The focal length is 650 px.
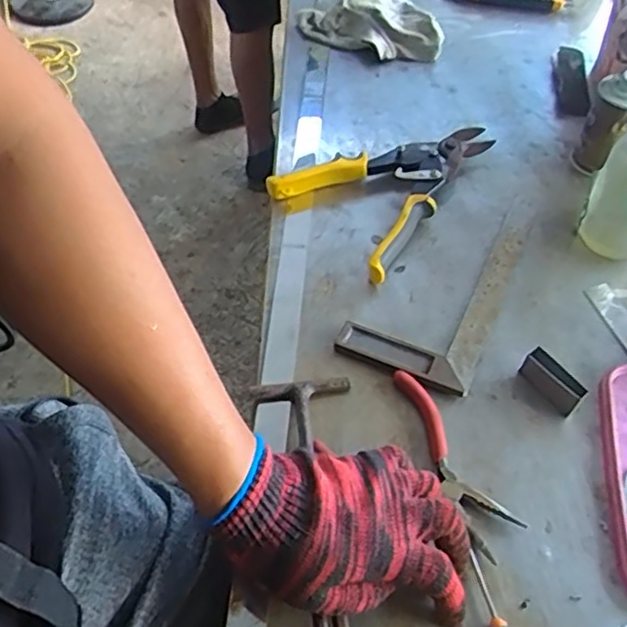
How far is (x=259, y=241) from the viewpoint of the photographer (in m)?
1.644

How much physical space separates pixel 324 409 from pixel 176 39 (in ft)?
6.367

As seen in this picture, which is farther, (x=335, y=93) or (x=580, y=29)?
(x=580, y=29)

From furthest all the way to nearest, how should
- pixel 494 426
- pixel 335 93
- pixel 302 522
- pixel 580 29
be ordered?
pixel 580 29 → pixel 335 93 → pixel 494 426 → pixel 302 522

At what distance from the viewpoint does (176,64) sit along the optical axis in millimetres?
2051

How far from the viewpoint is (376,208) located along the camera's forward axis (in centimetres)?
64.4

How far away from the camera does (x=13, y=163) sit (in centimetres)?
29.1

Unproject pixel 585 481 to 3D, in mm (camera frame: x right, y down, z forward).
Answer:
(201, 123, 471)

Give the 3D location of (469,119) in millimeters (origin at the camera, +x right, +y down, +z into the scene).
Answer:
(173, -215, 713)

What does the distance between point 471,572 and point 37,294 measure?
319 mm

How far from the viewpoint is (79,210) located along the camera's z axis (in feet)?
1.012

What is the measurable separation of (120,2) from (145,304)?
2.338 metres

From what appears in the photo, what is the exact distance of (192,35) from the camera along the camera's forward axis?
1723 millimetres

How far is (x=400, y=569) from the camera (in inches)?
15.01

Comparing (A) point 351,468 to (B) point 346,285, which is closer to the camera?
(A) point 351,468

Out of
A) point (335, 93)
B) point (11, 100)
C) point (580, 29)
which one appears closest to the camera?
point (11, 100)

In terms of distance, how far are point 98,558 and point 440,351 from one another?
11.67 inches

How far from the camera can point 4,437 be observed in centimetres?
42.0

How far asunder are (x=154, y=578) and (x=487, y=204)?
1.493ft

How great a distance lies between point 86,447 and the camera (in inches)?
17.16

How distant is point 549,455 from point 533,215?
26.6cm

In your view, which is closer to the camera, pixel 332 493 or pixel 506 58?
pixel 332 493

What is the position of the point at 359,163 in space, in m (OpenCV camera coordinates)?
(0.046, -0.149, 0.640)
